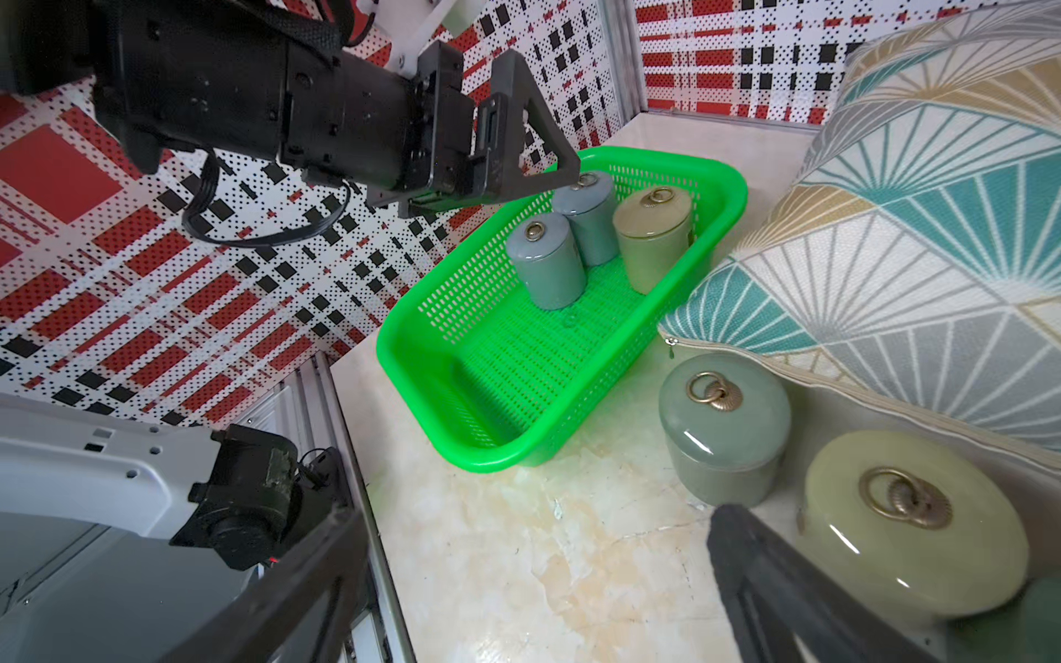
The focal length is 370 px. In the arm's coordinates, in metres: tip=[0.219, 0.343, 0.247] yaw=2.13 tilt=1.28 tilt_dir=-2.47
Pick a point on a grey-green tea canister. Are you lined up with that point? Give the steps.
Grey-green tea canister: pixel (724, 401)
Where the gripper would land if lowered straight down: (653, 657)
Offset right in the image ≈ 0.082 m
Offset up in the image ≈ 0.108 m
Image right, in the arm's axes = (cos(yaw), sin(yaw)) = (cos(2.13), sin(2.13)) = (-0.531, 0.848)
Image up, in the arm's axes = (-sin(yaw), cos(yaw)) = (-0.848, -0.531)
Move = offset right × image right + offset up × image up = 0.082 × (-0.531, 0.848) + 0.108 × (-0.848, -0.531) = (-0.135, 0.012) m
New position = tip + move = (0.219, 0.343) + (-0.135, 0.012) = (0.084, 0.355) m
Length of the move = √((-0.135)² + 0.012²) = 0.136 m
Lined up (within 0.02 m)? 0.136 ≥ 0.02, so no
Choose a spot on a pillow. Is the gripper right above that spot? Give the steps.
Pillow: pixel (889, 293)
Where the gripper would land if lowered straight down: (653, 657)
Offset right in the image ≈ 0.173 m
Offset up in the image ≈ 0.125 m
Image right, in the arm's axes = (cos(yaw), sin(yaw)) = (cos(2.13), sin(2.13)) = (-0.531, 0.848)
Image up, in the arm's axes = (-sin(yaw), cos(yaw)) = (-0.848, -0.531)
Move = offset right × image right + offset up × image up = 0.173 × (-0.531, 0.848) + 0.125 × (-0.848, -0.531) = (-0.198, 0.080) m
New position = tip + move = (0.219, 0.343) + (-0.198, 0.080) = (0.021, 0.423) m
Length of the move = √((-0.198)² + 0.080²) = 0.214 m
Lined up (within 0.02 m)? 0.214 ≥ 0.02, so no
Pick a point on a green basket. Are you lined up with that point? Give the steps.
Green basket: pixel (499, 369)
Where the gripper would land if lowered straight down: (653, 657)
Offset right in the image ≈ -0.125 m
Offset up in the image ≈ 0.253 m
Image right, in the arm's axes = (cos(yaw), sin(yaw)) = (cos(2.13), sin(2.13)) = (-0.531, 0.848)
Image up, in the arm's axes = (-sin(yaw), cos(yaw)) = (-0.848, -0.531)
Move = offset right × image right + offset up × image up = -0.125 × (-0.531, 0.848) + 0.253 × (-0.848, -0.531) = (-0.148, -0.240) m
New position = tip + move = (0.219, 0.343) + (-0.148, -0.240) = (0.071, 0.103) m
Length of the move = √((-0.148)² + (-0.240)²) = 0.282 m
Lined up (within 0.02 m)? 0.282 ≥ 0.02, so no
